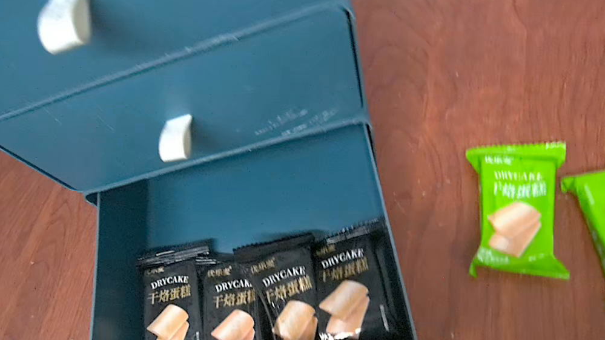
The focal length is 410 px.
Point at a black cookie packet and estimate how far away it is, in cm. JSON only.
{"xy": [279, 261], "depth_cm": 25.5}
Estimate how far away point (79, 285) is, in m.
0.337
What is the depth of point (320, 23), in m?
0.164
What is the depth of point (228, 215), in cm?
31.1
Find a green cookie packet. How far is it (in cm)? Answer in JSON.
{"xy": [517, 168], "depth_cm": 24.4}
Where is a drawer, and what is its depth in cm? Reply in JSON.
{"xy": [267, 87], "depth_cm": 19.4}
